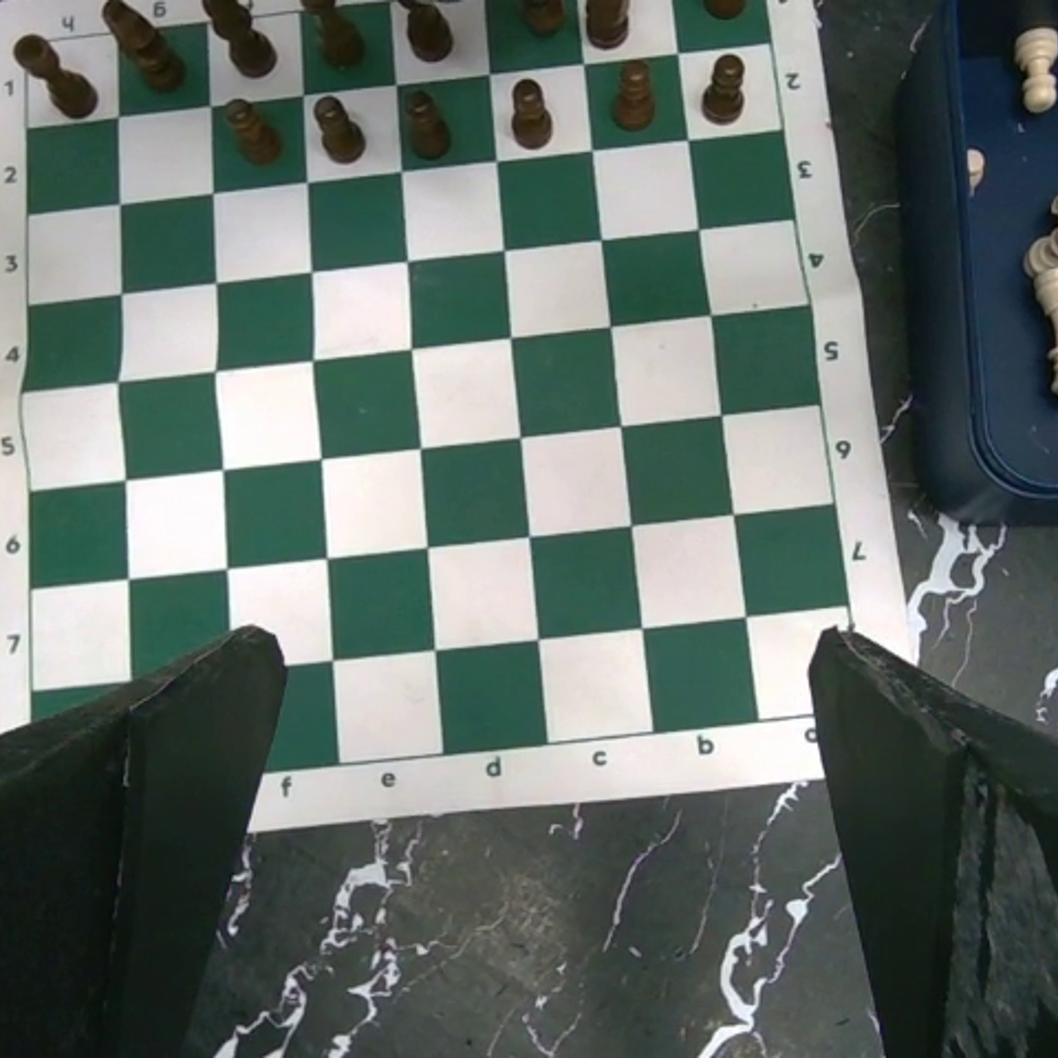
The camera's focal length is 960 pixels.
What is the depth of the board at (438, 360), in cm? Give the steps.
Actual size ≈ 28.5 cm
Opposite edges: (438, 62), (438, 812)
Size in the image = 812 - 62 = 750 px
Depth = focal length · actual size / size in the image = 960 · 28.5 / 750 = 36.5 cm
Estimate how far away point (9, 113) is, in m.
0.38
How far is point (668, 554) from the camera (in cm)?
34.4
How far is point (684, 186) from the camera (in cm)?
36.3
